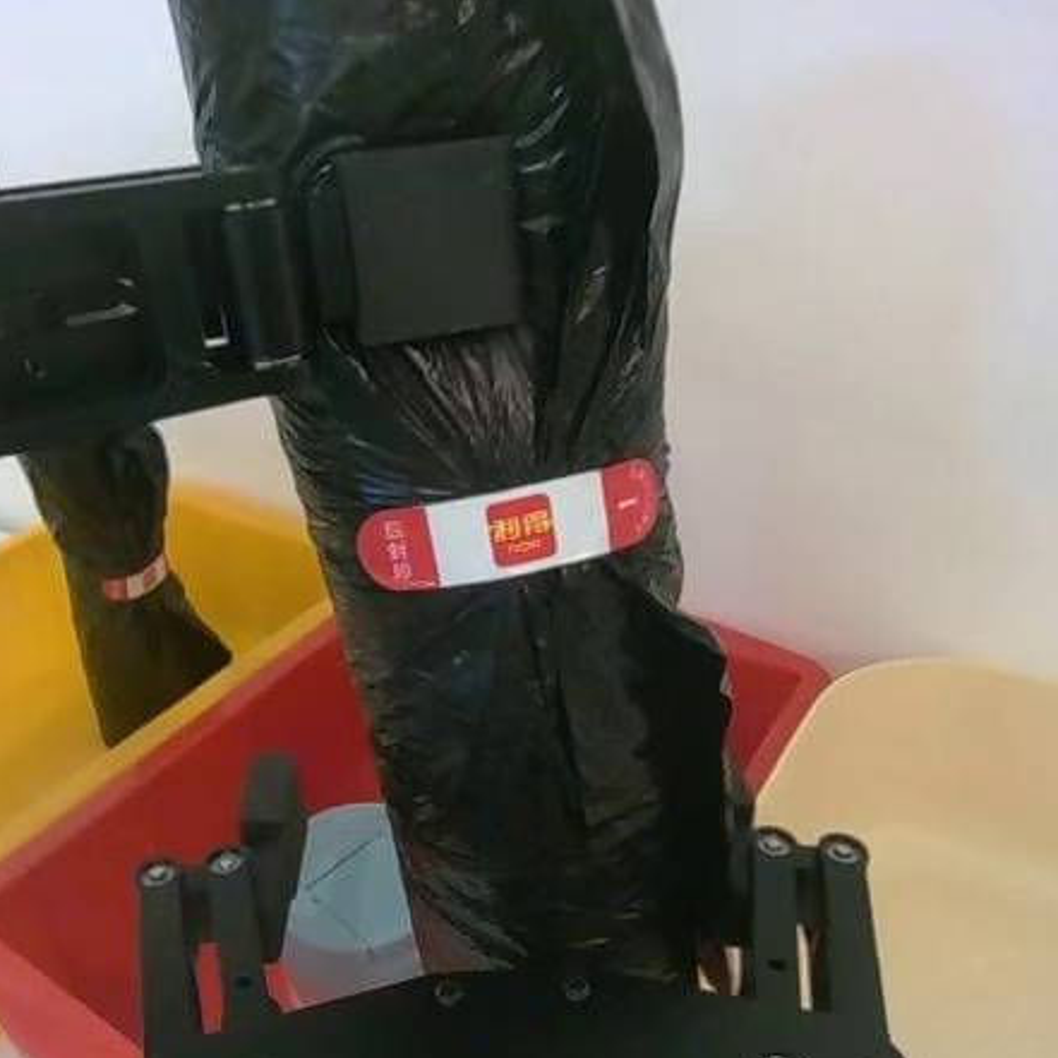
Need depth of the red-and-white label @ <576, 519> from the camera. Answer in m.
0.122 meters
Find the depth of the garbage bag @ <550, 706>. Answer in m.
0.131 meters
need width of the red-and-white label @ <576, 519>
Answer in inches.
0.4 inches
